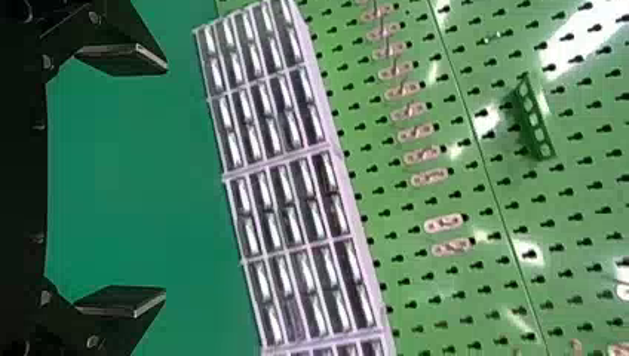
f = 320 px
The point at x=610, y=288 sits 586 millimetres from the camera.
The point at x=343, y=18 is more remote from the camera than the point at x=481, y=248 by 113 millimetres.
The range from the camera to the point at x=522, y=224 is 628 millimetres.
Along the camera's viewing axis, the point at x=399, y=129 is 700 millimetres out.
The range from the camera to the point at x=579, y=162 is 617 millimetres.
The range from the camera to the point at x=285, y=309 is 569 millimetres.
